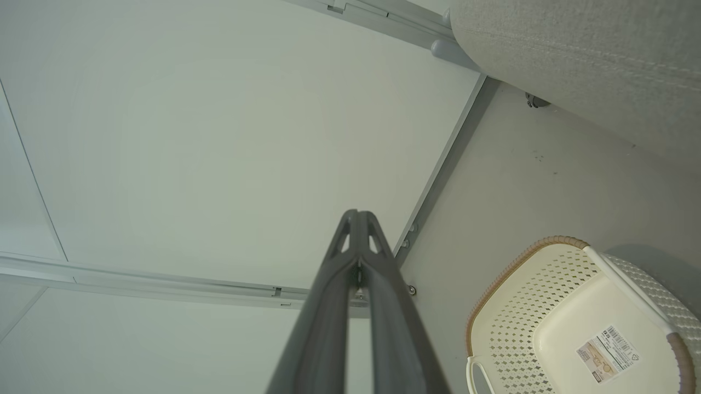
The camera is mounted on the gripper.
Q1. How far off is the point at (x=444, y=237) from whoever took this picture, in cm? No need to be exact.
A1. It's 87 cm away.

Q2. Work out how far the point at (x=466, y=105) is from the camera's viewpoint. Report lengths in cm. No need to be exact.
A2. The point at (x=466, y=105) sits about 75 cm away.

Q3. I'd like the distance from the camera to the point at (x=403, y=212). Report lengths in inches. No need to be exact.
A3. Depth: 37 in.

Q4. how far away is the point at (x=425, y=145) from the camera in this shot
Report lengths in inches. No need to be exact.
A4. Depth: 32 in.

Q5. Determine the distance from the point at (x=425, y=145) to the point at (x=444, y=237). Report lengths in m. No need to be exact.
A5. approx 0.30 m

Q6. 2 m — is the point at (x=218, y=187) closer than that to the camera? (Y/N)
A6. Y

